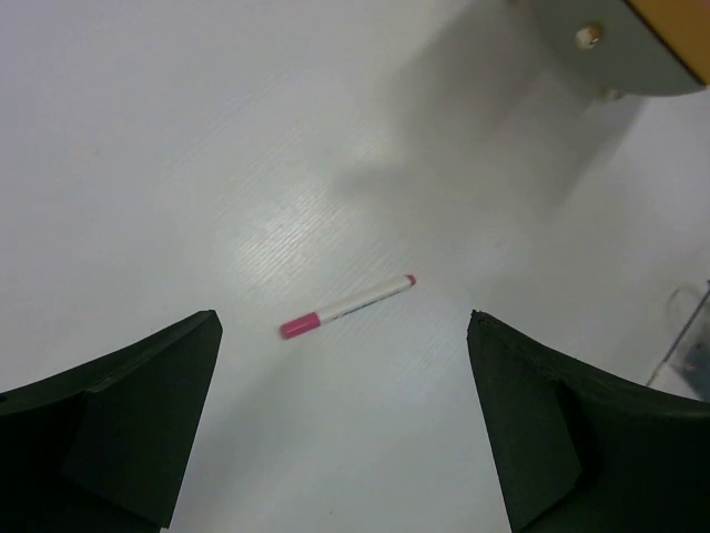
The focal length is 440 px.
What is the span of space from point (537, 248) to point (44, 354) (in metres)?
0.428

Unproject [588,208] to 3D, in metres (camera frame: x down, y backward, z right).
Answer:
(-0.062, -0.457, 0.243)

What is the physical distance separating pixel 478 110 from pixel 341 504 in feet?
1.246

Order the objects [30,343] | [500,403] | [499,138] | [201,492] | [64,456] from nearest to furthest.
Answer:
1. [64,456]
2. [500,403]
3. [30,343]
4. [201,492]
5. [499,138]

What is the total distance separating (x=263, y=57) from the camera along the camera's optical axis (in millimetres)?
366

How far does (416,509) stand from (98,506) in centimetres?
35.0

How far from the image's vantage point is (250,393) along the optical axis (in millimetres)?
342

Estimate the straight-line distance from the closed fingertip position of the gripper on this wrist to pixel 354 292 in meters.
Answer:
0.225

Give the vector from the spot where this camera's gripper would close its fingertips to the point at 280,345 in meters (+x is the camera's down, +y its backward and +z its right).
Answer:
(0.045, -0.202, -0.057)

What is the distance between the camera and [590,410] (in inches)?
2.78

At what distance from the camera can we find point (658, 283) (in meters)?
0.479

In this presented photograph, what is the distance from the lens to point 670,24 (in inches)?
14.09

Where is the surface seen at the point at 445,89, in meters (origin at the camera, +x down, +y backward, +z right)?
(-0.171, -0.416, 0.083)

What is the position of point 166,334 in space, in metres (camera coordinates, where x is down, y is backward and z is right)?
(0.019, -0.118, -0.053)

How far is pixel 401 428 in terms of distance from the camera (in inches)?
14.82

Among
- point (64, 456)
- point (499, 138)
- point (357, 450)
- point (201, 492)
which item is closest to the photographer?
point (64, 456)

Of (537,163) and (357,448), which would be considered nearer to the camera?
(357,448)

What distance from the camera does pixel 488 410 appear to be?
0.415 ft

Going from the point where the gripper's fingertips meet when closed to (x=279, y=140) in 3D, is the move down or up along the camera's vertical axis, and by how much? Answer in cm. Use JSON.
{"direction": "up", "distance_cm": 12.5}

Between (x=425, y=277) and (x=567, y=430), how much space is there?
31.7 centimetres

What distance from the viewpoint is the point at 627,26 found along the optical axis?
0.376 meters

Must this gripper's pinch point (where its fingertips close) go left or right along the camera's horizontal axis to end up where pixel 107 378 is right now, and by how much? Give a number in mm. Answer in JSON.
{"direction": "left", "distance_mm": 45}

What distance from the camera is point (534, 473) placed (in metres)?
0.094

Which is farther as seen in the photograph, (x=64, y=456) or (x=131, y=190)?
(x=131, y=190)

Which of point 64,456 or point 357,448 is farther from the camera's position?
point 357,448

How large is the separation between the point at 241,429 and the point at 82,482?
0.278m

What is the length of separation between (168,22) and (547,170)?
37.4 cm
